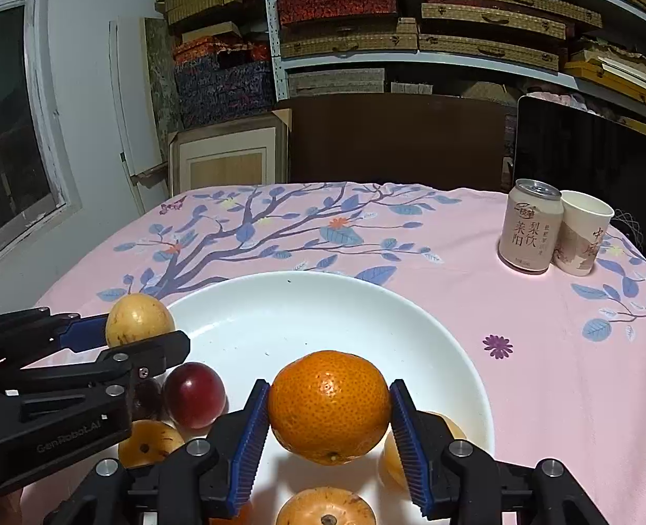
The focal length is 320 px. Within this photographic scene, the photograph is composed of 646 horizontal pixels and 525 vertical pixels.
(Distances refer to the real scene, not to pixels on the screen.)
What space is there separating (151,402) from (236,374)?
66mm

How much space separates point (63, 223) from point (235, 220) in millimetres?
1084

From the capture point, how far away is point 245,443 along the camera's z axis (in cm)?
7.3

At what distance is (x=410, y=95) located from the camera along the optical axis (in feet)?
3.42

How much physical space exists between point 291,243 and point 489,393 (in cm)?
27.6

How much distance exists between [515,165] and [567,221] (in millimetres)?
837

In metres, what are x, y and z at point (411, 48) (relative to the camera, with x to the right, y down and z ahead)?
(0.310, -0.799, 0.950)

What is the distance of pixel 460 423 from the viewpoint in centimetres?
14.4

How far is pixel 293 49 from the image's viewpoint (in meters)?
1.08

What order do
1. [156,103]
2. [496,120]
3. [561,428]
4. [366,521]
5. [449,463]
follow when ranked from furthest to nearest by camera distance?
[156,103], [496,120], [561,428], [366,521], [449,463]

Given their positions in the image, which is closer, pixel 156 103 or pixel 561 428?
pixel 561 428

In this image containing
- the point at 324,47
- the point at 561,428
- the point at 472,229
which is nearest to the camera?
the point at 561,428

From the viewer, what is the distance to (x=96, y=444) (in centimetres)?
7.2

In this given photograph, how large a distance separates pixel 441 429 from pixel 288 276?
0.20 meters

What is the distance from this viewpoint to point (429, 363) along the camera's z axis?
18.7cm

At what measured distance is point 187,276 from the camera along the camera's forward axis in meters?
0.34

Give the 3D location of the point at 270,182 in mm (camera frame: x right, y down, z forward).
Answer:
(-213, -334, 1278)

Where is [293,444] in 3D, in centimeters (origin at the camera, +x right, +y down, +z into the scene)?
(-1.1, 6.2, 9.7)

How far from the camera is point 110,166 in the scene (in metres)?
1.17

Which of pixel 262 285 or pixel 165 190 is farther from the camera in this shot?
pixel 165 190

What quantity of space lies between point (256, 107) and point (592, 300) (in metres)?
1.43

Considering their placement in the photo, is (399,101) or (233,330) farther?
(399,101)

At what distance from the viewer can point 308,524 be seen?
98mm
